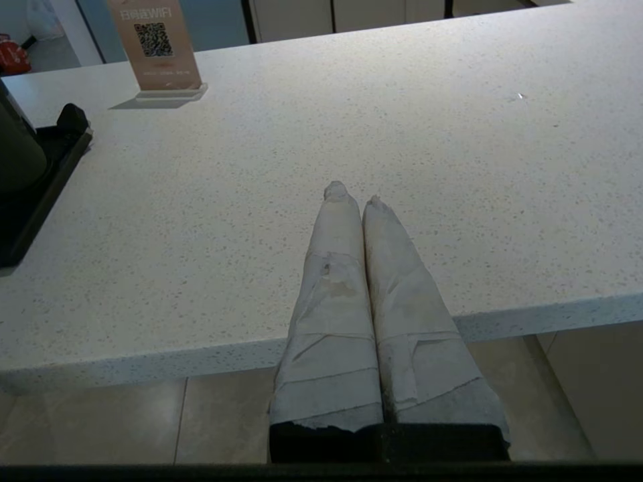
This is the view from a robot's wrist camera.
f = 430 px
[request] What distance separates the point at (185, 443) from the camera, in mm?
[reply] 1119 mm
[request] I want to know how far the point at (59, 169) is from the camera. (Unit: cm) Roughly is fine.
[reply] 48 cm
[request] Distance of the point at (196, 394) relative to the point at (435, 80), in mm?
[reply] 1043 mm
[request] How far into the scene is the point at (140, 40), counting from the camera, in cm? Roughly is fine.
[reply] 59 cm
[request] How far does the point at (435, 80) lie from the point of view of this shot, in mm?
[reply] 576 mm
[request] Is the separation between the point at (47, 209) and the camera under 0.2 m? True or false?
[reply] false
